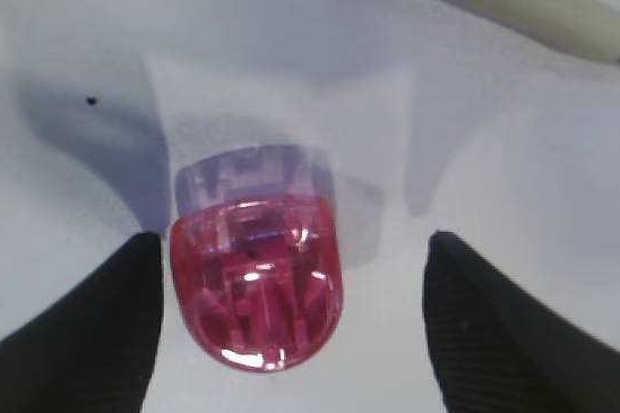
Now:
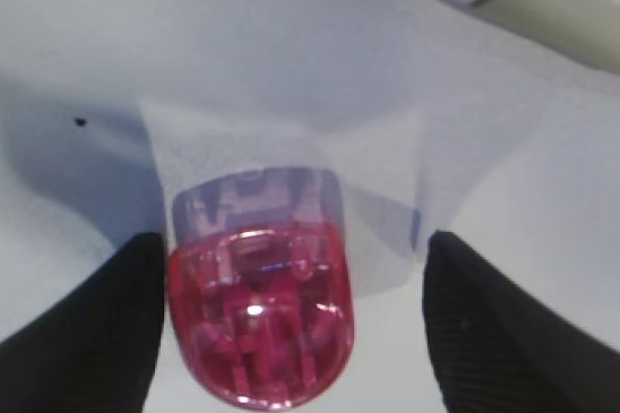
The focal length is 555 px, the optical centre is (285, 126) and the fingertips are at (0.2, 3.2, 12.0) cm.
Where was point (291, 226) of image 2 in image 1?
[285, 199]
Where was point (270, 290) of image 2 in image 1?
[266, 257]
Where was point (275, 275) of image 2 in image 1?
[269, 243]
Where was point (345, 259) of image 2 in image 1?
[335, 232]
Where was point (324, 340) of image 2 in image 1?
[315, 305]
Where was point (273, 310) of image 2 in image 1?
[267, 277]
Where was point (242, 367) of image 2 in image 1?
[239, 329]
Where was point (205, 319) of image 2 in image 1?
[204, 285]
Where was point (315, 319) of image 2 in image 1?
[306, 286]
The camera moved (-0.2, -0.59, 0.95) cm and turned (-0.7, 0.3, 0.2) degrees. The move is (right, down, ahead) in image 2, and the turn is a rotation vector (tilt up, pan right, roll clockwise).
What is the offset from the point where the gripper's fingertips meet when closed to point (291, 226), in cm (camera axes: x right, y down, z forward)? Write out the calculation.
In image 1: (285, 199)
Lens distortion: small
Without the rotation = (285, 199) rotated by (0.7, -0.3, -0.2) degrees = (282, 192)
Parallax in y = 192 - 226 = -34 px
Pixels from centre = 192 - 126 = 66 px
Depth = (focal length * move down - pixels from centre * move ahead) / parallax = (555 * (-0.59) - 66 * 0.95) / (-34) = (-327.45 - 62.7) / (-34) = -390.15 / (-34) = 11.5 cm
Right of the camera = (x - centre x) * depth / focal length = (291 - 285) * 11.5 / 555 = 0.1 cm
Down from the camera = (y - centre y) * depth / focal length = (226 - 126) * 11.5 / 555 = 2.1 cm
From the fingertips = (right, down, depth) - fingertips = (0.1, 2.1, 11.5) - (0.2, 3.2, 12.0) = (-0.1, -1.1, -0.5) cm
Would the fingertips close on that exact spot? maybe
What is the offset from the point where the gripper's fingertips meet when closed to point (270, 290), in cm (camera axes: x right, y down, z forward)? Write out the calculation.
In image 1: (266, 257)
Lens distortion: small
Without the rotation = (266, 257) rotated by (0.7, -0.3, -0.2) degrees = (264, 250)
Parallax in y = 250 - 290 = -40 px
Pixels from centre = 250 - 126 = 124 px
Depth = (focal length * move down - pixels from centre * move ahead) / parallax = (555 * (-0.59) - 124 * 0.95) / (-40) = (-327.45 - 117.8) / (-40) = -445.25 / (-40) = 11.1 cm
Right of the camera = (x - centre x) * depth / focal length = (270 - 285) * 11.1 / 555 = -0.3 cm
Down from the camera = (y - centre y) * depth / focal length = (290 - 126) * 11.1 / 555 = 3.3 cm
From the fingertips = (right, down, depth) - fingertips = (-0.3, 3.3, 11.1) - (0.2, 3.2, 12.0) = (-0.5, 0.1, -0.9) cm
Would the fingertips close on that exact spot? yes
